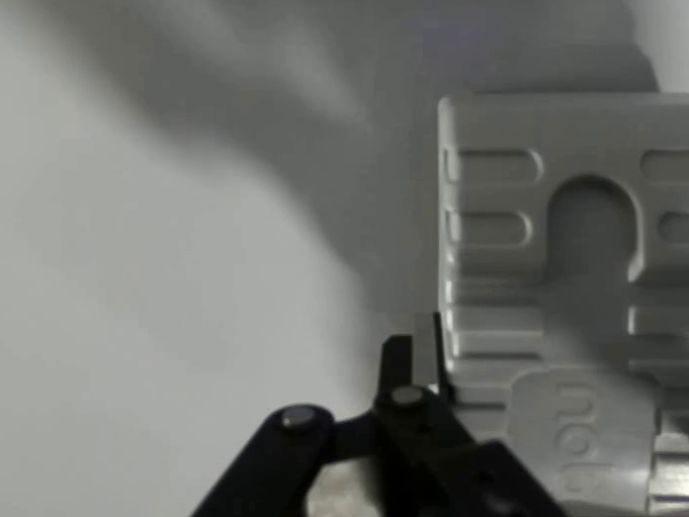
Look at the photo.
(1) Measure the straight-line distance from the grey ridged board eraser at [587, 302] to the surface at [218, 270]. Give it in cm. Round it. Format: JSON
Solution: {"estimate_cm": 10}
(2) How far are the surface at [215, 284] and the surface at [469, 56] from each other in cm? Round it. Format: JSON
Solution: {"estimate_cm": 9}
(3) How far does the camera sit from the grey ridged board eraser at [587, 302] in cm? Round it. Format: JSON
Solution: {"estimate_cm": 13}
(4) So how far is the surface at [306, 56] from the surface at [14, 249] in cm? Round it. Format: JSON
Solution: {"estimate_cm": 10}
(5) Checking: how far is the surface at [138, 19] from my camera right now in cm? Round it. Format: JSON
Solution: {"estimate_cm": 17}
